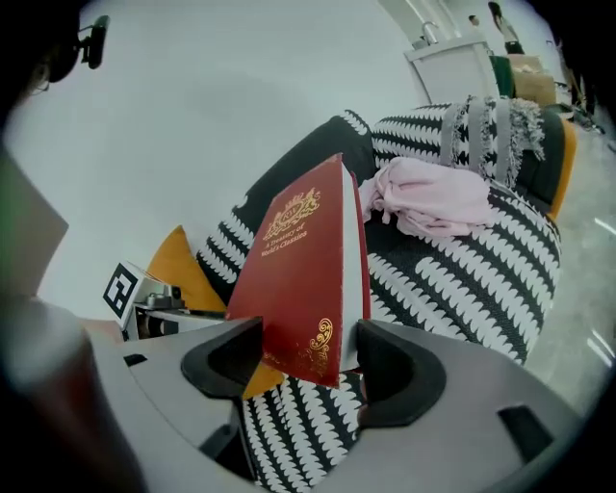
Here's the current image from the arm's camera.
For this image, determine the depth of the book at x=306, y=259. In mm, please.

103 mm

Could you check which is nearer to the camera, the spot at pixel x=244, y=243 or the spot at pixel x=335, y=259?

The spot at pixel x=335, y=259

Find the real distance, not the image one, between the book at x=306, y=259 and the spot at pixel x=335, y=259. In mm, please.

22 mm

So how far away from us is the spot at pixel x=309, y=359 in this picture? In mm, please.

68 mm

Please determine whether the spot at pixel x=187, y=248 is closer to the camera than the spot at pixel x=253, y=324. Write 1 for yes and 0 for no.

0

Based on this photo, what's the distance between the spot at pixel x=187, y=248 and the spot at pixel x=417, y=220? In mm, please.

587 mm

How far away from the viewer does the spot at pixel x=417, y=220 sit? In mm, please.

247 mm

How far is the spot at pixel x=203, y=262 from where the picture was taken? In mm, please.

416 mm

